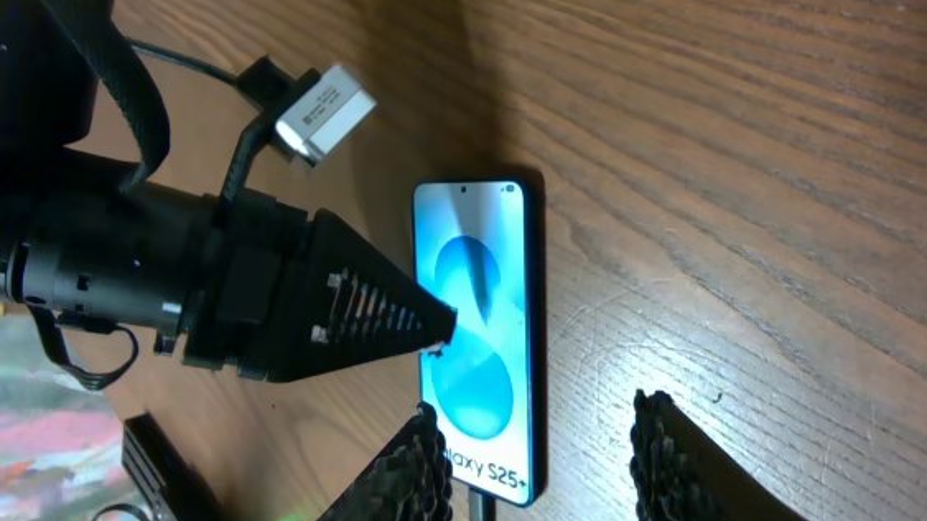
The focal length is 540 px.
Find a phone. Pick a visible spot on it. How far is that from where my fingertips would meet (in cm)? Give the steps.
Where the fingertips would meet: pixel (521, 451), depth ~ 9.5 cm
Phone: pixel (478, 229), depth ~ 25.3 cm
Forward = object depth - fingertip depth = 25.3 - 9.5 = 15.8 cm
Right of the fingertips ~ -2.0 cm
Down from the fingertips ~ -4.6 cm
Straight-line distance = sqrt(forward**2 + right**2 + down**2) = sqrt(15.8**2 + (-2.0)**2 + (-4.6)**2) = 16.6 cm
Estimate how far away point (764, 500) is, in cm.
6.3
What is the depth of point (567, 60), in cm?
22.5
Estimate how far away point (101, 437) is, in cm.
95.5
